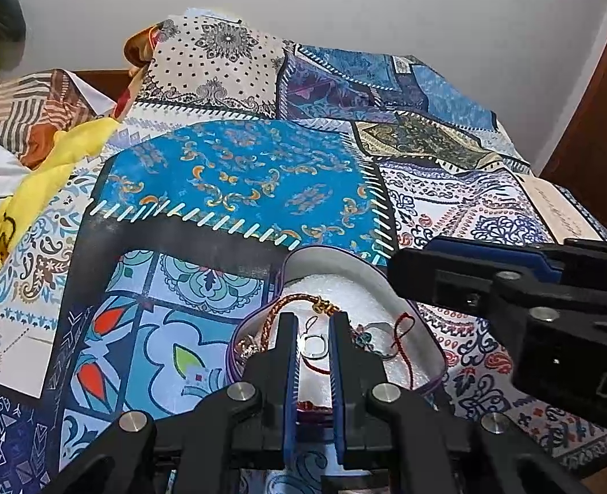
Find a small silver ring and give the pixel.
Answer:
(313,346)

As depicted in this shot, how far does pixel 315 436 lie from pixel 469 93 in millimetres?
1876

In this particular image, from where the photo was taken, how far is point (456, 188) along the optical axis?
13.13 inches

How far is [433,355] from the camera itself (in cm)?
15.8

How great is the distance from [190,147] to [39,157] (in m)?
0.556

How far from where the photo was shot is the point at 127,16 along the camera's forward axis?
3.426ft

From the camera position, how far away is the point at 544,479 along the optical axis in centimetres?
4.5

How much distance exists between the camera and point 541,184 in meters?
0.433

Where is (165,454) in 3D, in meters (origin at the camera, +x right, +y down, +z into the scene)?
(-0.031, 0.045, 0.064)

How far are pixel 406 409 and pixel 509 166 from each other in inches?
26.44

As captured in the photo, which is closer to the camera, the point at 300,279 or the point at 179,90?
the point at 300,279

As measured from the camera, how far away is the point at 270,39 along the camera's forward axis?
564 millimetres

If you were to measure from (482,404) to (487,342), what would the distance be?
39 mm

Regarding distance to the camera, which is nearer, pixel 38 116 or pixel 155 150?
pixel 155 150

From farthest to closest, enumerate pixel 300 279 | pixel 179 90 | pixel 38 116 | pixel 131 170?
pixel 38 116
pixel 179 90
pixel 131 170
pixel 300 279

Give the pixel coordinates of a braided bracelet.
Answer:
(268,327)

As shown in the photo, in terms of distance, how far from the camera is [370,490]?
0.415 ft

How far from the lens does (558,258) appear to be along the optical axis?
0.365ft

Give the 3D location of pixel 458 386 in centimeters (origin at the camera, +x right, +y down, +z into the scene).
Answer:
(8.4, 7.7, 17.0)
